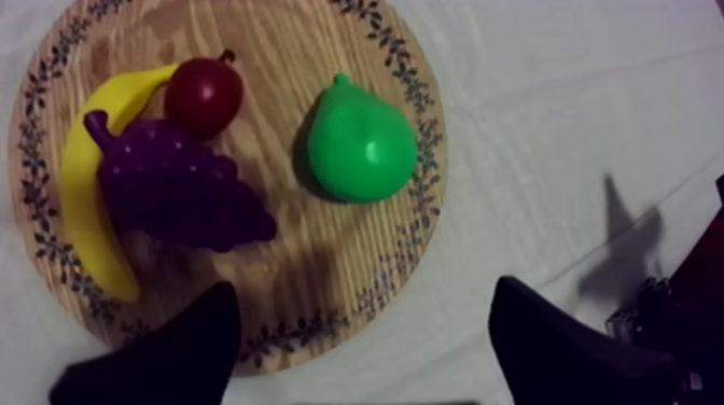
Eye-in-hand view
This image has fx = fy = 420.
- If you were aiming the camera, would you swing it right or left to put the banana dead centre?
[A] left [B] right
- [A]
- Seen by the camera, which item is not farther left, the banana or the small red fruit located at (204, 95)?
[A] the small red fruit [B] the banana
- [A]
- If a robot correctly reported which side of the green pear the small red fruit located at (204, 95) is on, what did it report, right or left?
[A] left [B] right
- [A]
- If you swept your eyes up from the bottom edge of the picture, which of the small red fruit located at (204, 95) or the banana would you come to first?
[A] the banana [B] the small red fruit
- [A]
